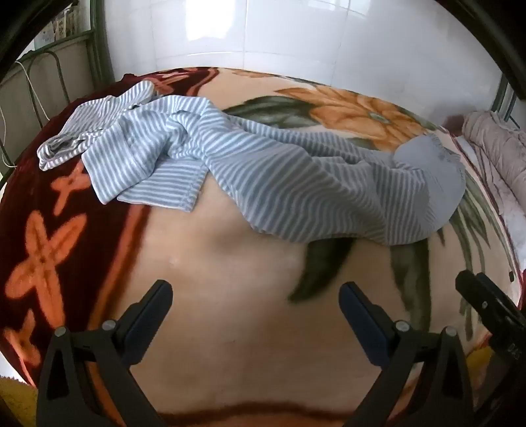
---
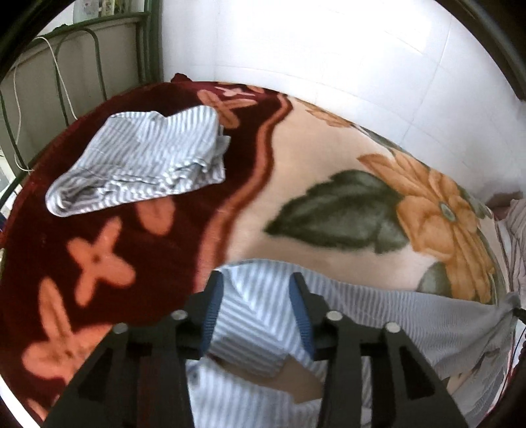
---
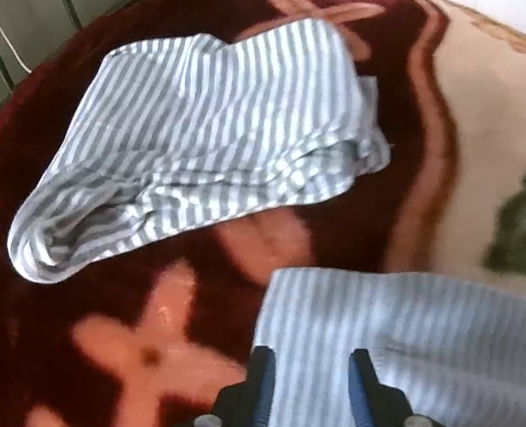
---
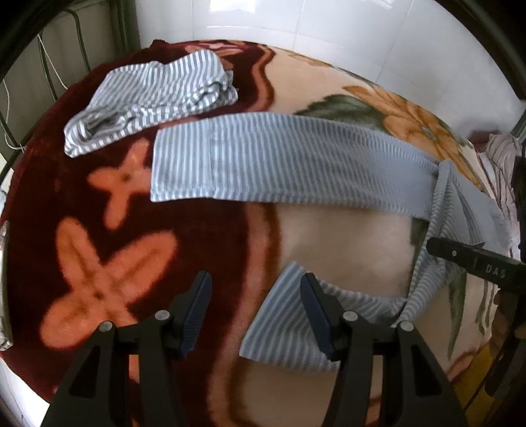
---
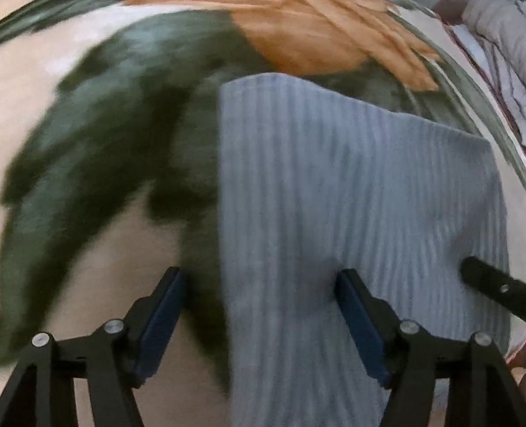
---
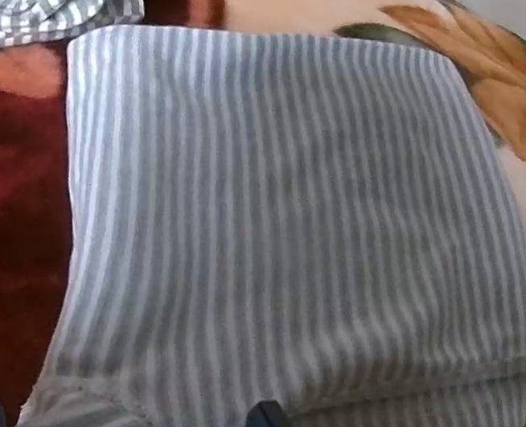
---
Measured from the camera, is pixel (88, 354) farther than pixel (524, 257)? no
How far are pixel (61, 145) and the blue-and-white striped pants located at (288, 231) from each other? 4.2 inches
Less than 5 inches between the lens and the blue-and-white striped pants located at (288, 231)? no
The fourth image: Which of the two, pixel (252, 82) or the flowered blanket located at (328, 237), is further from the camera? pixel (252, 82)
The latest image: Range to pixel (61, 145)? 8.0 inches
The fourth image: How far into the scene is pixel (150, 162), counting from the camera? 7.2 inches
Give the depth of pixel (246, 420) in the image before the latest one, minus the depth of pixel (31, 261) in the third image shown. -1.8 inches
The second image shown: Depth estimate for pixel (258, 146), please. 12.2 inches
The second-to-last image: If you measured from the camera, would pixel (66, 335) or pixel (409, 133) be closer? pixel (66, 335)
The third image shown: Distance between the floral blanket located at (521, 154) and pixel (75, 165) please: 12.6 inches
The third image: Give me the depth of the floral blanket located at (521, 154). 8.6 inches
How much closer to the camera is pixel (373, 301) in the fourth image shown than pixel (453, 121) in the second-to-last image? 3.3 inches
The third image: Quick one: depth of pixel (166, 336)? 6.6 inches
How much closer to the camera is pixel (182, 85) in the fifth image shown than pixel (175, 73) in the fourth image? 4.4 inches
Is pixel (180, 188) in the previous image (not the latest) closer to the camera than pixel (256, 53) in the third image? yes
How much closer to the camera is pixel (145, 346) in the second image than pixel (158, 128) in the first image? 5.4 inches
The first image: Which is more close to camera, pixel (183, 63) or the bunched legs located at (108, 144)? the bunched legs located at (108, 144)
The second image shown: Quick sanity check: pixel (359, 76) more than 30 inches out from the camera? no
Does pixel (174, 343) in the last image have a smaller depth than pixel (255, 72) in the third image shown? yes
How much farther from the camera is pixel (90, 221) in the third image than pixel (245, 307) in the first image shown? 1.0 inches
